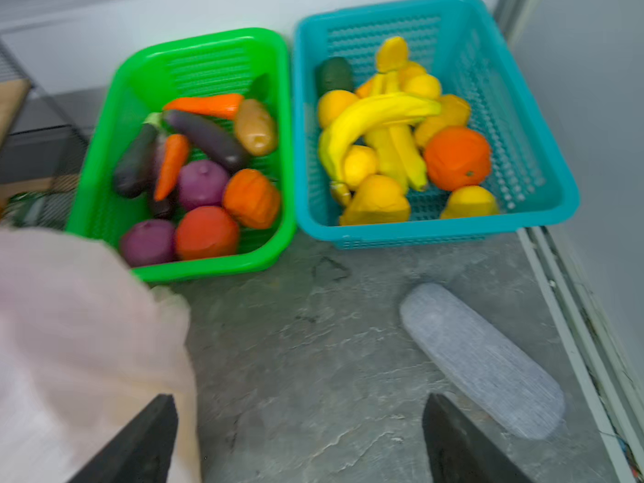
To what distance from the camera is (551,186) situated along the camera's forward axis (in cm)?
31.5

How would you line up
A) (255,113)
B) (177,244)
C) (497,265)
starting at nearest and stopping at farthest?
1. (177,244)
2. (497,265)
3. (255,113)

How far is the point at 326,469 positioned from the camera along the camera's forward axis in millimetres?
306

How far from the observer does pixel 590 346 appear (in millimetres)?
361

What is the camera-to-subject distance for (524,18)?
0.45m

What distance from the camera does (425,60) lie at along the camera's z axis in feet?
1.59

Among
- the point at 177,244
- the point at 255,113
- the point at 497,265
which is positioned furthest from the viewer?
the point at 255,113

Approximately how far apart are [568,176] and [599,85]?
0.15 meters

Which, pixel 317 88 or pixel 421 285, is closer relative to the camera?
pixel 421 285

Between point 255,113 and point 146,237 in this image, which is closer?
point 146,237

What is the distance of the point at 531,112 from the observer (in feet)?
1.12

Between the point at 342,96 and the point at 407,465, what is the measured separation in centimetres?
40.5

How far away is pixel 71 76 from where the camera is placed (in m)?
0.47

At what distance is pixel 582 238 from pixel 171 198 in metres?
0.52

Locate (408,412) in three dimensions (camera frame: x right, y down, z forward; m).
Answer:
(0.086, 0.162, 0.324)

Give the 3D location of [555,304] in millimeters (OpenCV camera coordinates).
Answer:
(256, 65, 365)

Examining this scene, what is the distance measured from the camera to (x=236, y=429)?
323 millimetres

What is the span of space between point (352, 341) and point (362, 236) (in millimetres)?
126

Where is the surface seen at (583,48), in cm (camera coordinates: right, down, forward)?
(30.2, -21.0, 37.9)

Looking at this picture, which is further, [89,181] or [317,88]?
[317,88]

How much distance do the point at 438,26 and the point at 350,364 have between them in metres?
0.45

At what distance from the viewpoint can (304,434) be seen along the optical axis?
1.046 ft

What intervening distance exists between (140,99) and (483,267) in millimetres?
535
